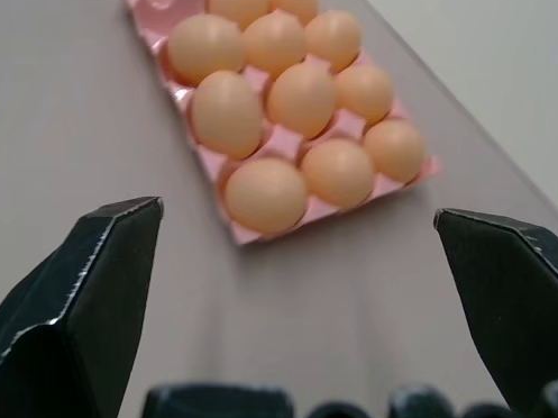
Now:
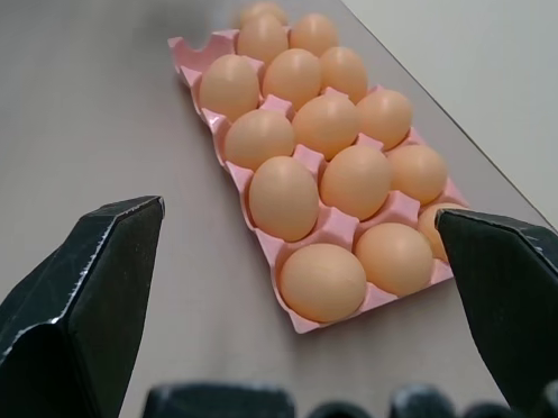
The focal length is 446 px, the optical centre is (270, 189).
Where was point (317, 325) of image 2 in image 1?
[258, 235]
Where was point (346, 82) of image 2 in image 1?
[295, 3]
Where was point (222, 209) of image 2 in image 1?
[168, 133]
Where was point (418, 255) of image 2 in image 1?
[359, 168]
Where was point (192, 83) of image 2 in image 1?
[134, 4]
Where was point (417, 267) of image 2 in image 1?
[358, 180]
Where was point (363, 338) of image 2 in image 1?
[308, 252]
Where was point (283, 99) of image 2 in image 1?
[230, 20]
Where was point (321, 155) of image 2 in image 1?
[267, 74]
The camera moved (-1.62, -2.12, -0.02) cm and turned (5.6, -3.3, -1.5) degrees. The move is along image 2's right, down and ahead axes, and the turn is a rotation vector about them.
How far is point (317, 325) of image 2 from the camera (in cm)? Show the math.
Match in image 1: (258, 235)
Lens distortion: small
Corrected for the turn = (258, 235) rotated by (-5.6, 3.3, 1.5) degrees = (282, 280)
Shift in y = 280 - 325 = -45 px
Pixels from centre = 280 - 189 = 91 px
Depth = (focal length * move down - pixels from centre * move ahead) / shift = (446 * (-2.12) - 91 * (-0.02)) / (-45) = (-945.52 - (-1.82)) / (-45) = -943.7 / (-45) = 21.0 cm
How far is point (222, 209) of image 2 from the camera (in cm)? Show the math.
Match in image 1: (168, 133)
Lens distortion: small
Corrected for the turn = (168, 133) rotated by (-5.6, 3.3, 1.5) degrees = (196, 175)
Shift in y = 175 - 209 = -34 px
Pixels from centre = 175 - 189 = -14 px
Depth = (focal length * move down - pixels from centre * move ahead) / shift = (446 * (-2.12) - (-14) * (-0.02)) / (-34) = (-945.52 - 0.28) / (-34) = -945.8 / (-34) = 27.8 cm
